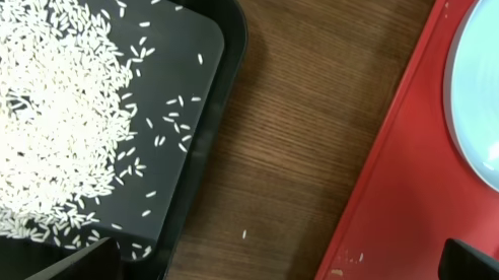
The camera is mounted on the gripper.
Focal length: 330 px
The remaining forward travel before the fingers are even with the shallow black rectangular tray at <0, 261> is 2.6 inches.
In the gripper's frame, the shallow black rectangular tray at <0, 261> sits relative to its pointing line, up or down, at 2.8 inches down.
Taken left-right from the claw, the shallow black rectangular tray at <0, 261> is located 6.3 inches left.
